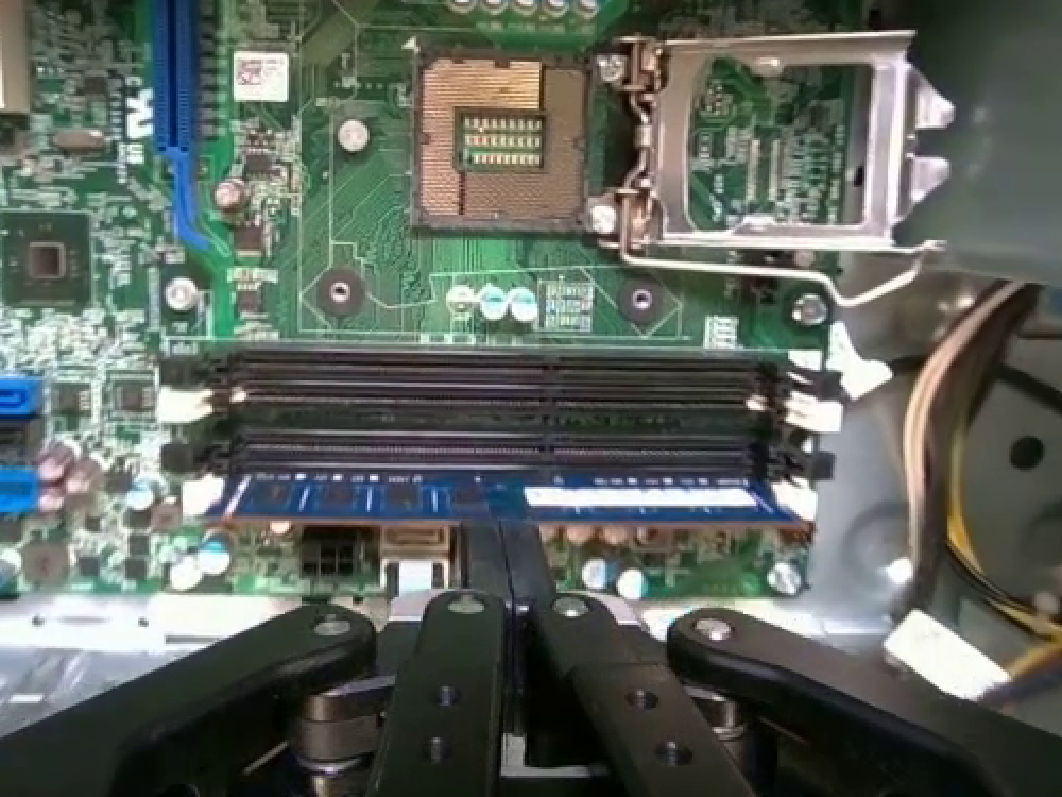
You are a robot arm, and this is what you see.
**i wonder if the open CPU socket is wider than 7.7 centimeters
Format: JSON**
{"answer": false}

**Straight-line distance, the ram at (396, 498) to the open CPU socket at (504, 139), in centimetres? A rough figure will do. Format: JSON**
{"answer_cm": 9}

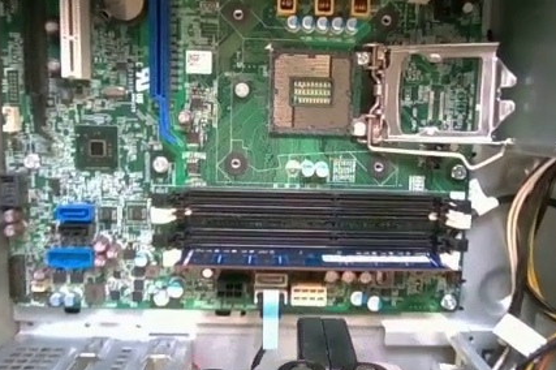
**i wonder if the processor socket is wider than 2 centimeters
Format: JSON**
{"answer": true}

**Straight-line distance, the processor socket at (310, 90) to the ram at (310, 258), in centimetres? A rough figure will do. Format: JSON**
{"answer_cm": 9}

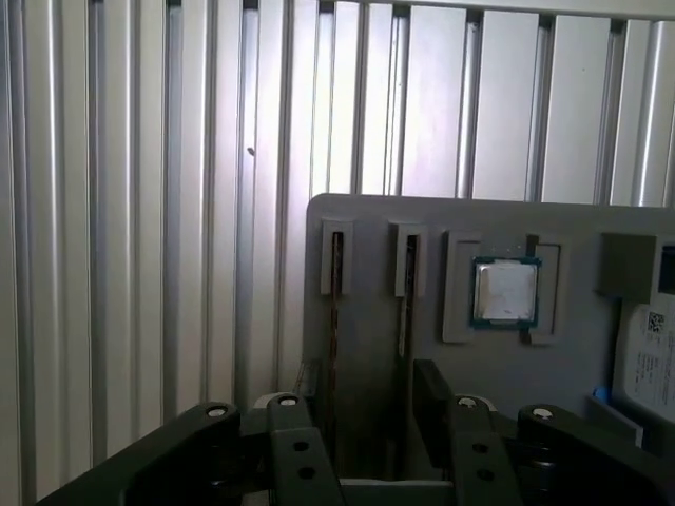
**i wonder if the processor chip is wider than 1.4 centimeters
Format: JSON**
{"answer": true}

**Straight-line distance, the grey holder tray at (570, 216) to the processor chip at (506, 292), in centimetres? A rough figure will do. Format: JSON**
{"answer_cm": 6}

